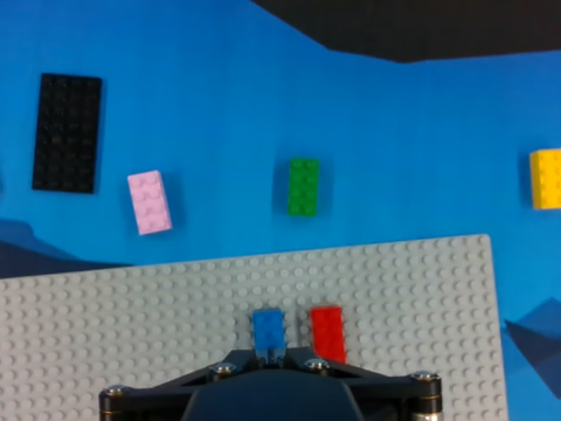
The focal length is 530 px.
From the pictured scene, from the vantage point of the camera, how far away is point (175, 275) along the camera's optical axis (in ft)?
0.94

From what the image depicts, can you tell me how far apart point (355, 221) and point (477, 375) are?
0.353ft

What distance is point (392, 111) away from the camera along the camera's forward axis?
296 millimetres

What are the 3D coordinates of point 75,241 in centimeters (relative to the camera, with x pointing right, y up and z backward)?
(-11.1, -1.7, -28.6)

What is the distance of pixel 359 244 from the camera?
0.959 feet

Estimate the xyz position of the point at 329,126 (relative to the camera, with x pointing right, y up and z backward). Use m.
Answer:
(0.027, 0.046, -0.294)

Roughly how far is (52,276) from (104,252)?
30 mm

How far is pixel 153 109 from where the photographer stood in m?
0.29

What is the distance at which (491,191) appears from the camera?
0.30 meters

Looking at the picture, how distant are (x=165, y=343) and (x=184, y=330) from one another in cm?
1.3

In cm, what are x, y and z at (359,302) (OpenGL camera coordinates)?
(4.3, -5.0, -29.0)

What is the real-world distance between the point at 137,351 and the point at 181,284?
0.04 m

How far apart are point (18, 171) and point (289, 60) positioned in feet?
0.52

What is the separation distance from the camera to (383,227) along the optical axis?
0.29 m

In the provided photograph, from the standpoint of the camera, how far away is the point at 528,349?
29.5 centimetres

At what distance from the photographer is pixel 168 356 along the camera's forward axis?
11.17 inches

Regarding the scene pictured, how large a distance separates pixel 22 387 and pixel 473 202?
0.867 ft

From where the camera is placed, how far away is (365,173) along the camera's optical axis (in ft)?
0.96
